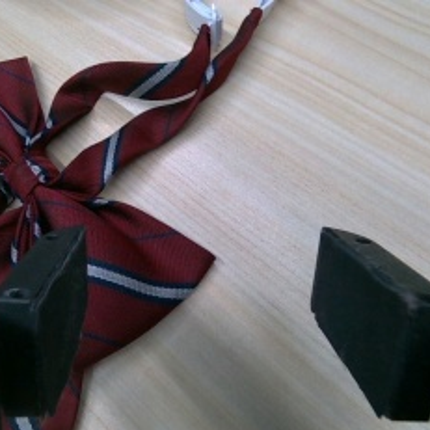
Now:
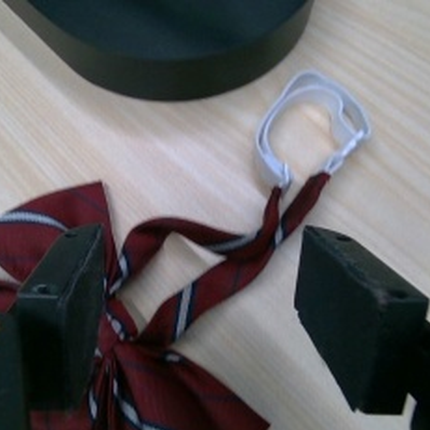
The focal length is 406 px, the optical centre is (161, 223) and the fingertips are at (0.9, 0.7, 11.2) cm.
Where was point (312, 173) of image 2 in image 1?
[244, 17]
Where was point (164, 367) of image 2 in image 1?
[92, 210]
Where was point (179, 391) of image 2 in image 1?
[106, 228]
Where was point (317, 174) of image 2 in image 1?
[249, 13]
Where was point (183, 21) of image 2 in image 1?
out of view
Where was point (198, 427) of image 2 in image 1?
[131, 263]
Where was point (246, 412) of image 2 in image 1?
[187, 245]
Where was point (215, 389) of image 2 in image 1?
[148, 228]
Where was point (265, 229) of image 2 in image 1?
[194, 63]
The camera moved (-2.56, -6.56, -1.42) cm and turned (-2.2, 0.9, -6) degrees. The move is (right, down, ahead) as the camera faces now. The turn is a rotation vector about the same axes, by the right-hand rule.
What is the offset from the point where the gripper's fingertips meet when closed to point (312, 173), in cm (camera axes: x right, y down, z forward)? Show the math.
In image 1: (244, 17)
Lens distortion: small
With the camera's turn undone = (244, 17) rotated by (2.2, -0.9, 6) degrees = (261, 8)
Parallax in y = 8 - 173 = -165 px
Pixels from centre = 8 - 223 = -215 px
Depth = (focal length · move down - pixels from centre · move ahead) / parallax = (406 · (-6.56) - (-215) · (-1.42)) / (-165) = (-2663.36 - 305.3) / (-165) = -2968.66 / (-165) = 18.0 cm
Right of the camera = (x - centre x) · depth / focal length = (312 - 161) · 18.0 / 406 = 6.7 cm
Down from the camera = (y - centre y) · depth / focal length = (173 - 223) · 18.0 / 406 = -2.2 cm
Offset = (right, down, depth) - fingertips = (6.7, -2.2, 18.0) - (0.9, 0.7, 11.2) = (5.8, -2.9, 6.8) cm
If I closed now, would that point be between the fingertips? no
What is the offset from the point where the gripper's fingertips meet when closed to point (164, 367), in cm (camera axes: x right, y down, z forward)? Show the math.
In image 1: (92, 210)
Lens distortion: small
With the camera's turn undone = (92, 210) rotated by (2.2, -0.9, 6) degrees = (88, 187)
Parallax in y = 187 - 367 = -180 px
Pixels from centre = 187 - 223 = -36 px
Depth = (focal length · move down - pixels from centre · move ahead) / parallax = (406 · (-6.56) - (-36) · (-1.42)) / (-180) = (-2663.36 - 51.12) / (-180) = -2714.48 / (-180) = 15.1 cm
Right of the camera = (x - centre x) · depth / focal length = (164 - 161) · 15.1 / 406 = 0.1 cm
Down from the camera = (y - centre y) · depth / focal length = (367 - 223) · 15.1 / 406 = 5.4 cm
Offset = (right, down, depth) - fingertips = (0.1, 5.4, 15.1) - (0.9, 0.7, 11.2) = (-0.8, 4.7, 3.9) cm
If I closed now, would that point be between the fingertips? no
